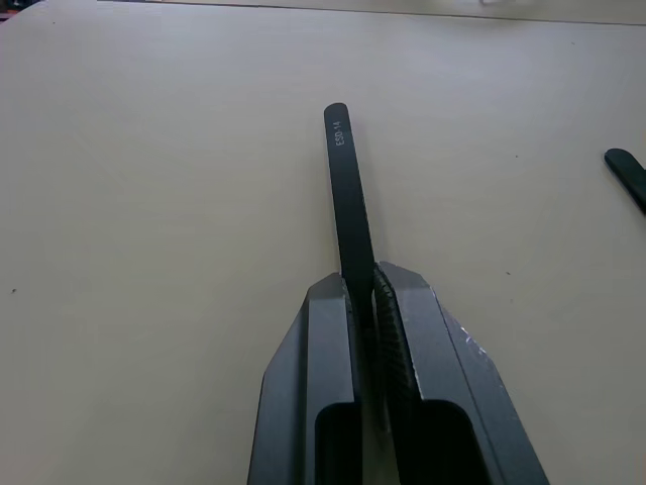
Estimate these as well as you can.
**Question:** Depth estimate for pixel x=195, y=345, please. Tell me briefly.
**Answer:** Pixel x=195, y=345 lies at roughly 94 millimeters from the camera.

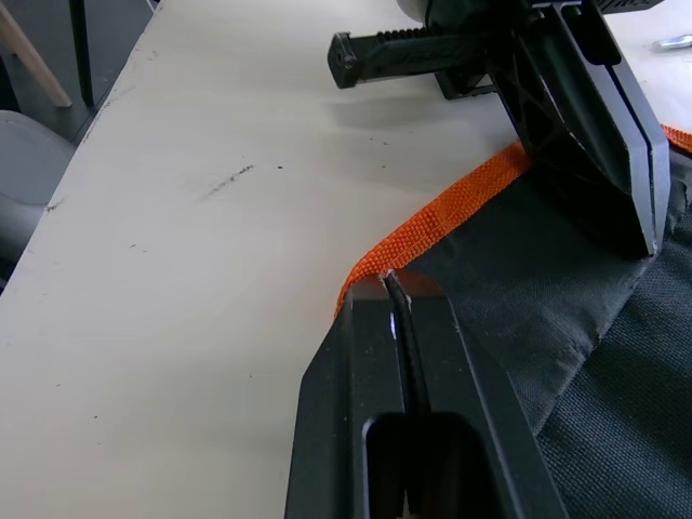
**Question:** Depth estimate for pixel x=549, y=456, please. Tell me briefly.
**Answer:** Pixel x=549, y=456 lies at roughly 83 millimeters from the camera.

